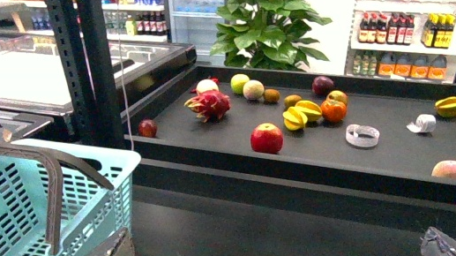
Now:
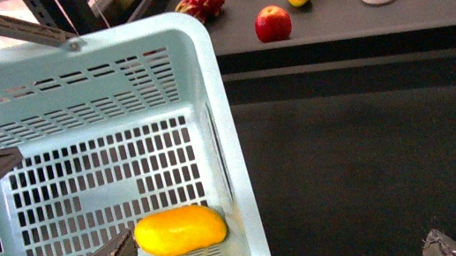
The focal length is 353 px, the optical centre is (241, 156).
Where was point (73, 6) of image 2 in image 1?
[100, 75]
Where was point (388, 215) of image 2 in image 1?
out of view
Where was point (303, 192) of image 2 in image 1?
out of view
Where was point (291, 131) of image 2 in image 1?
[261, 236]
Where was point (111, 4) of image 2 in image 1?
[130, 83]
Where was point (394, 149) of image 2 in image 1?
out of view
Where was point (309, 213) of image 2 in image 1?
out of view
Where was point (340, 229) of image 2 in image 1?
out of view
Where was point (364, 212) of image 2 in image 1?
out of view
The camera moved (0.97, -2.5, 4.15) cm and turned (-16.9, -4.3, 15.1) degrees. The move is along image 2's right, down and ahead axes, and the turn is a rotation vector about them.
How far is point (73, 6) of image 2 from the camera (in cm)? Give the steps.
Match in image 1: (100, 75)
Lens distortion: small
Without the rotation = (100, 75) rotated by (16.9, 4.3, -15.1) degrees = (86, 1)
Parallax in x = 86 - 73 = 13 px
Pixels from centre = 86 - 241 = -155 px
Depth = (focal length · move right - pixels from centre · move ahead) / parallax = (353 · 0.97 - (-155) · 4.15) / 13 = (342.41 - (-643.25)) / 13 = 985.66 / 13 = 75.8 cm
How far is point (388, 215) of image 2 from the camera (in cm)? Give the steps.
Match in image 1: out of view, so can't triangulate
Estimated depth ≈ 53.3 cm
